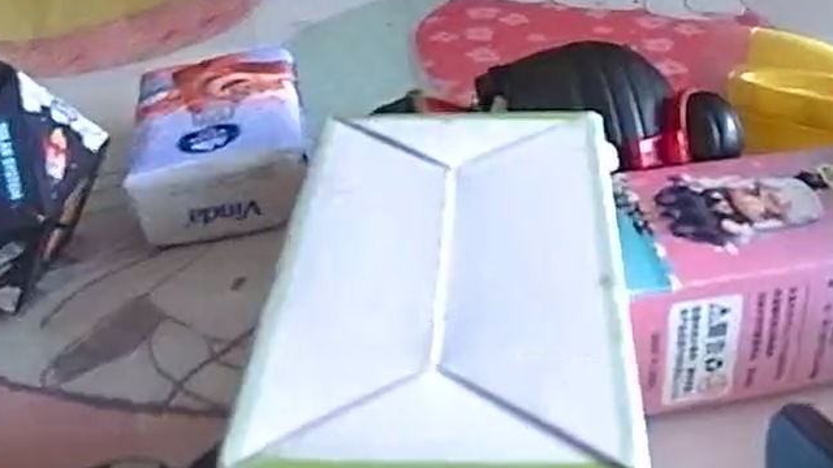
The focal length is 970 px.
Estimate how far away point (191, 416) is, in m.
0.191
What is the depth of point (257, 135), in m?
0.246
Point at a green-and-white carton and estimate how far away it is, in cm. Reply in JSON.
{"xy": [436, 459], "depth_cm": 10.0}
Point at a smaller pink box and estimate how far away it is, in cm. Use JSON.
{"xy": [777, 271], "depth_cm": 17.5}
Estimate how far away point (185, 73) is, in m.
0.275
